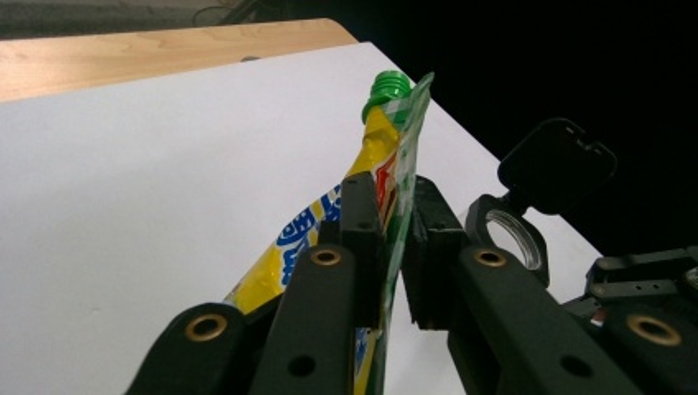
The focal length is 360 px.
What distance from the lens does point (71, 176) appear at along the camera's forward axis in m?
0.233

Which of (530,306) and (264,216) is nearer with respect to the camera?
(530,306)

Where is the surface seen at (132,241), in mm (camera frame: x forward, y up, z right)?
(228, -29, -138)

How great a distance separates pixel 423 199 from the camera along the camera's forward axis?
96 mm

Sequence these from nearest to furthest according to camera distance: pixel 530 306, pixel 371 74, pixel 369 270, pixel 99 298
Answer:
pixel 530 306, pixel 369 270, pixel 99 298, pixel 371 74

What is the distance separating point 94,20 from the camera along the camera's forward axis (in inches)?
45.72

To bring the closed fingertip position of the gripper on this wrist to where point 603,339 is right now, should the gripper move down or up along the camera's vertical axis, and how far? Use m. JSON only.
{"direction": "down", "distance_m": 0.017}

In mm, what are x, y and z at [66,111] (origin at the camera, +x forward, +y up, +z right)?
(261, 63, -207)

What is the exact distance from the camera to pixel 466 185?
0.465m

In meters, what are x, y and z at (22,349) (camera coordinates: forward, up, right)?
(0.173, -0.075, -0.159)

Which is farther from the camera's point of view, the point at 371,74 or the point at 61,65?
the point at 371,74

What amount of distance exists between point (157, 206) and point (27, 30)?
1.227 meters

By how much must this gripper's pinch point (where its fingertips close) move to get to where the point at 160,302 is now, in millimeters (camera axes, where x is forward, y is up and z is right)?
(102, -57, -124)

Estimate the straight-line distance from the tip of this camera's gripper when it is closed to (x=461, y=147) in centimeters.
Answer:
44.4

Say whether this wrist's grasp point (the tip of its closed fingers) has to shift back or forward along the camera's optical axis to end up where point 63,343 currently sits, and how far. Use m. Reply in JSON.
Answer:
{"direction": "forward", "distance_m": 0.069}

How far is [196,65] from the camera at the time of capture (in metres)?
0.386

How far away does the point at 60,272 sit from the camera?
7.83 inches

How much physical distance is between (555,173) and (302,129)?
243 mm

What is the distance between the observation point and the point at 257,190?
301mm

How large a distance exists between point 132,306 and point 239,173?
13.2 cm

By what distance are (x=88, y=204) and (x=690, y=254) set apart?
40.0cm

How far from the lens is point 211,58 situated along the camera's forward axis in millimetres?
405

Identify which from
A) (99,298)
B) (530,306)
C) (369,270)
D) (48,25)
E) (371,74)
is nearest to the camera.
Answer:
(530,306)

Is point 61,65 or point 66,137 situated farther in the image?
point 61,65

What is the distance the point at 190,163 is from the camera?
0.284 meters

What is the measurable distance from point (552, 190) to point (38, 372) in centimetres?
36.6

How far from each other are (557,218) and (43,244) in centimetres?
58.3
